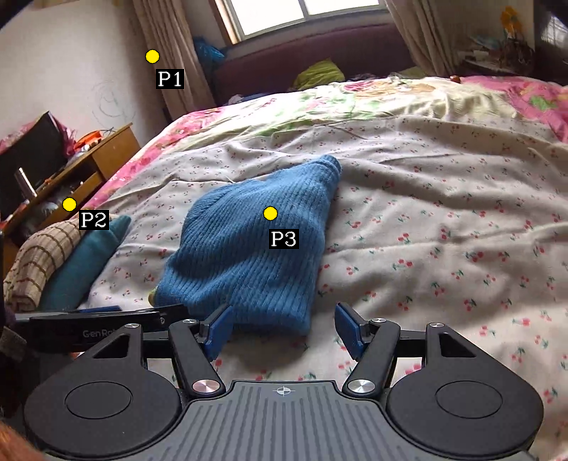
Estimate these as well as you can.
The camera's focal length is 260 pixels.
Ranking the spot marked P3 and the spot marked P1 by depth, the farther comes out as the spot marked P1.
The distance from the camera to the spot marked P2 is 1.006 meters.
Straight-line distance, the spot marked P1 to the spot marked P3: 2.578 meters.
